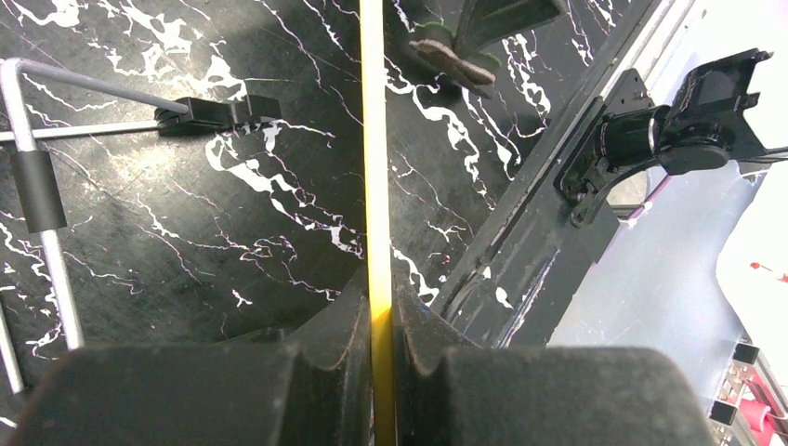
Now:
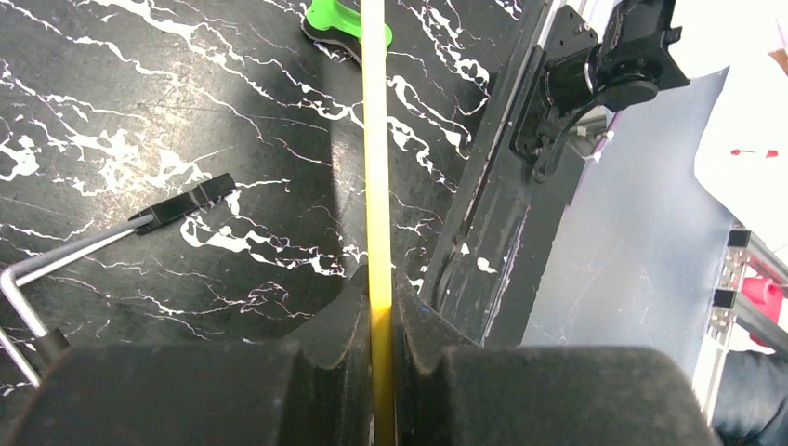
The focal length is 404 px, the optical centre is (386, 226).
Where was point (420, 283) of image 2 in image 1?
[434, 294]
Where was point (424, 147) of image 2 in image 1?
[474, 153]
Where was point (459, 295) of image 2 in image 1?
[470, 320]
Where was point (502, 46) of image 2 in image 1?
[568, 84]
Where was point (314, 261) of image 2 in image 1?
[334, 230]
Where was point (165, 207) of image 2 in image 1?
[202, 108]
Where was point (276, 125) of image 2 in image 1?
[337, 76]
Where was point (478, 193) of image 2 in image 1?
[511, 221]
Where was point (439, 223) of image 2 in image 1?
[470, 236]
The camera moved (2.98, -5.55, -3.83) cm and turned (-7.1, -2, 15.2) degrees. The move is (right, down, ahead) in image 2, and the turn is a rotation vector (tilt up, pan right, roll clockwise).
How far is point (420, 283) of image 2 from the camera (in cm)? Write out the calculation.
In image 1: (434, 294)
Lens distortion: small
Corrected for the turn = (434, 294) rotated by (7.1, 2, -15.2) degrees = (457, 227)
Shift in y = 227 - 283 = -56 px
Pixels from centre = 227 - 226 = 1 px
Depth = (focal length × move down - pixels from centre × move ahead) / shift = (404 × (-5.55) - 1 × (-3.83)) / (-56) = (-2242.2 - (-3.83)) / (-56) = -2238.37 / (-56) = 40.0 cm
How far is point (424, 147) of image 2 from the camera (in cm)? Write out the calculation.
In image 1: (474, 153)
Lens distortion: small
Corrected for the turn = (474, 153) rotated by (7.1, 2, -15.2) degrees = (462, 76)
Shift in y = 76 - 147 = -71 px
Pixels from centre = 76 - 226 = -150 px
Depth = (focal length × move down - pixels from centre × move ahead) / shift = (404 × (-5.55) - (-150) × (-3.83)) / (-71) = (-2242.2 - 574.5) / (-71) = -2816.7 / (-71) = 39.7 cm
